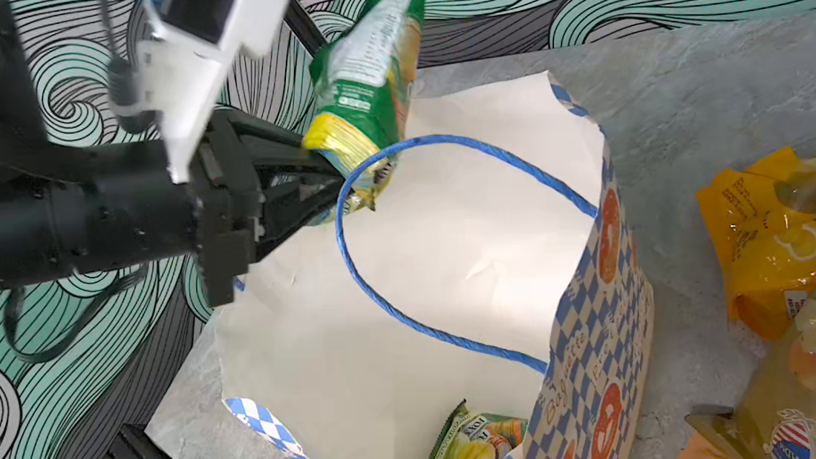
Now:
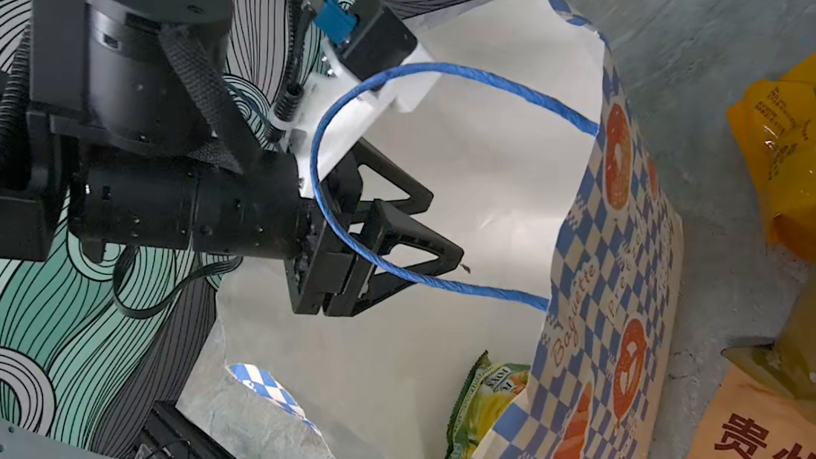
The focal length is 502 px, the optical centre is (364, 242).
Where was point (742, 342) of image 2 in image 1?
[704, 409]
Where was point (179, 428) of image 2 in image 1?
[147, 454]
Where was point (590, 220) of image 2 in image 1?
[585, 292]
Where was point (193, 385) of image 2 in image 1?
[165, 410]
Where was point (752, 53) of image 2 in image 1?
[721, 142]
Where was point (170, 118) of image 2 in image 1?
moved
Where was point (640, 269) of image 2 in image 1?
[621, 337]
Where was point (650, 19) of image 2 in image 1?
[630, 100]
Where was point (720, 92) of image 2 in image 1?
[691, 174]
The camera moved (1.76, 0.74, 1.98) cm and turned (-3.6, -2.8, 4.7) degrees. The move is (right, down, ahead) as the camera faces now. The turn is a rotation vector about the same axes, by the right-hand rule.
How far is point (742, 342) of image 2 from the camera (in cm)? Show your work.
Match in image 1: (704, 409)
Lens distortion: small, but non-square pixels can throw off triangulation
Depth by eye ≈ 37.2 cm
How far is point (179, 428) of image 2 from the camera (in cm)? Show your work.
Match in image 1: (147, 454)
Lens distortion: small, but non-square pixels can throw off triangulation
Depth by eye ≈ 77.4 cm
